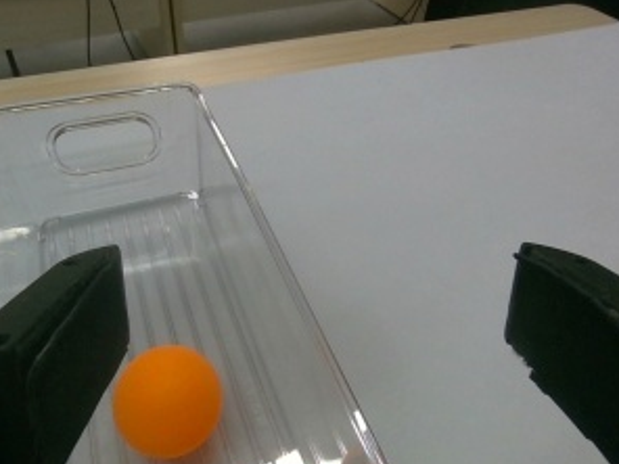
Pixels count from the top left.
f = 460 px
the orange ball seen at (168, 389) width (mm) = 38
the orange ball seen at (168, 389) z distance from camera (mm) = 158
